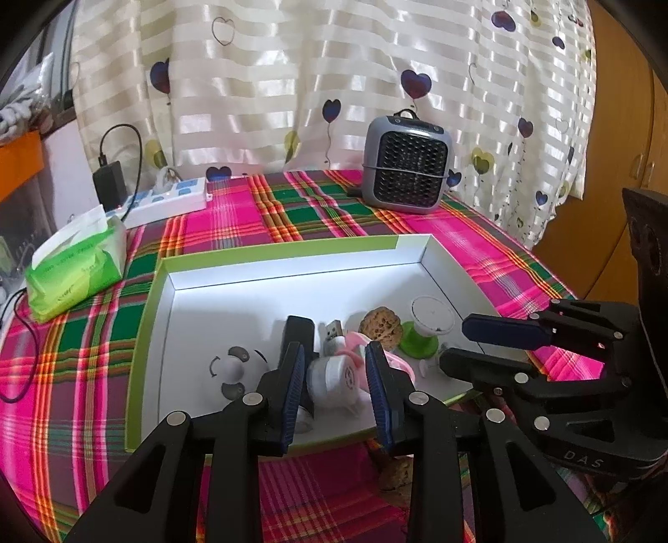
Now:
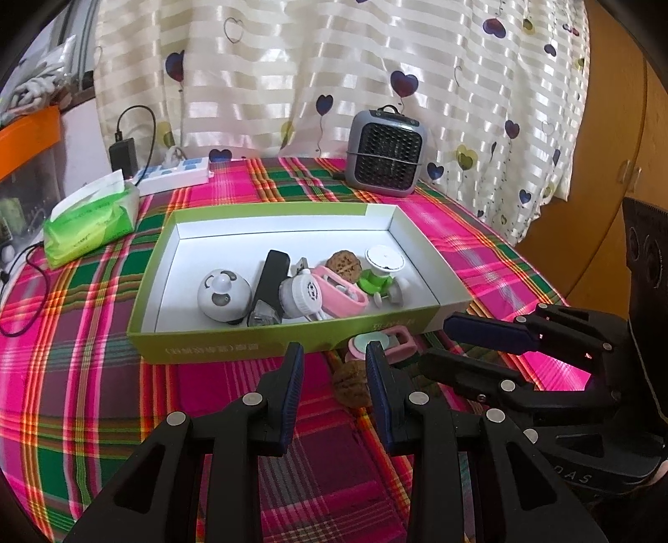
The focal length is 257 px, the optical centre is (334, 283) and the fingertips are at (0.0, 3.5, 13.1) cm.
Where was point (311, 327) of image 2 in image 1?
[350, 426]
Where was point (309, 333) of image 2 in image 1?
[347, 434]
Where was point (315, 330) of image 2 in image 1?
[356, 431]
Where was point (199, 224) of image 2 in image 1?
[197, 273]
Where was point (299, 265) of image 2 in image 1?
[330, 328]
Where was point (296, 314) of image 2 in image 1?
[330, 406]
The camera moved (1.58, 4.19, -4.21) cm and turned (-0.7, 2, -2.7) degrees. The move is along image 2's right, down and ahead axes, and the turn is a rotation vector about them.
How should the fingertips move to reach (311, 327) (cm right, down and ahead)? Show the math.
Same point in image 1: (350, 426)
Lens distortion: too large to triangulate
Depth ≈ 14.3 cm
Right of the camera = (x − centre x) × depth / focal length = (311 − 334) × 14.3 / 257 = -1.3 cm
Down from the camera = (y − centre y) × depth / focal length = (327 − 283) × 14.3 / 257 = 2.4 cm
From the fingertips = (right, down, depth) − fingertips = (-1.3, 2.4, 14.3) − (0.0, 3.5, 13.1) = (-1.3, -1.1, 1.2) cm
Would the fingertips close on that exact spot? maybe
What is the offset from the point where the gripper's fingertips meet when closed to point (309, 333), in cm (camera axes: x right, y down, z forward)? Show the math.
Same point in image 1: (347, 434)
Lens distortion: too large to triangulate
Depth ≈ 14.7 cm
Right of the camera = (x − centre x) × depth / focal length = (309 − 334) × 14.7 / 257 = -1.4 cm
Down from the camera = (y − centre y) × depth / focal length = (333 − 283) × 14.7 / 257 = 2.9 cm
From the fingertips = (right, down, depth) − fingertips = (-1.4, 2.9, 14.7) − (0.0, 3.5, 13.1) = (-1.4, -0.6, 1.6) cm
Would the fingertips close on that exact spot? no
